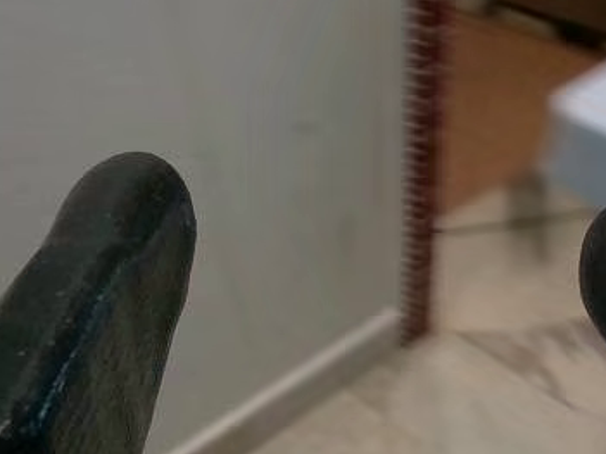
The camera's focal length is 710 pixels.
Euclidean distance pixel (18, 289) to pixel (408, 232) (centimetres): 99.5
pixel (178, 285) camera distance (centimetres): 9.9
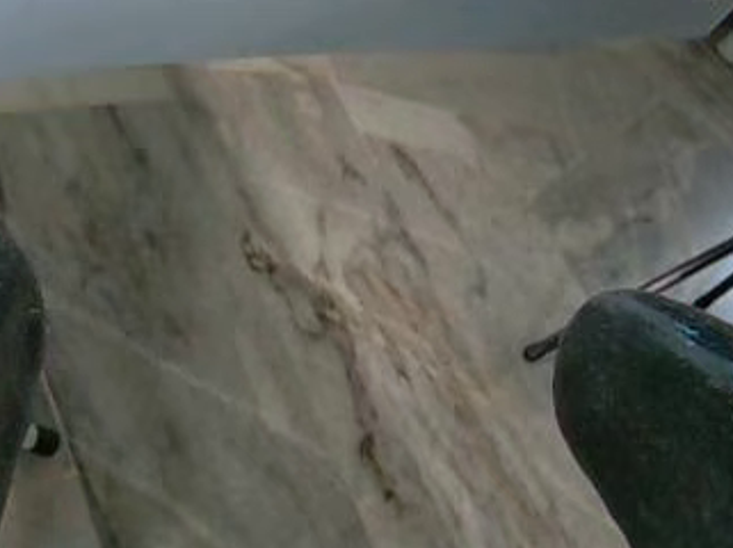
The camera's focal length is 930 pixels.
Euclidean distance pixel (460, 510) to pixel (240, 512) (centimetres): 30.3
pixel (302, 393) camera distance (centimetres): 109.4
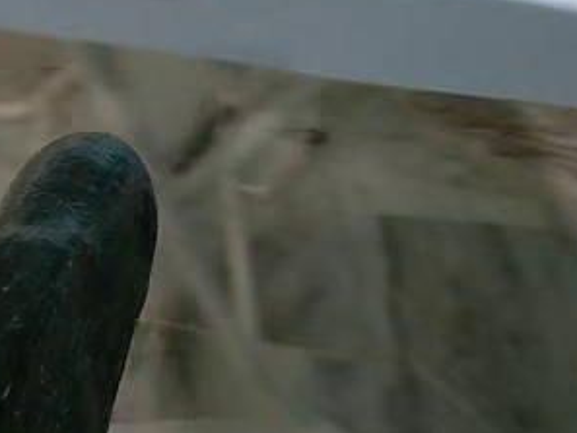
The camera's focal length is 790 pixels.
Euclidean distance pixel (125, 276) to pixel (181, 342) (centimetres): 89.6
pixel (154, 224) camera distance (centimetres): 10.6
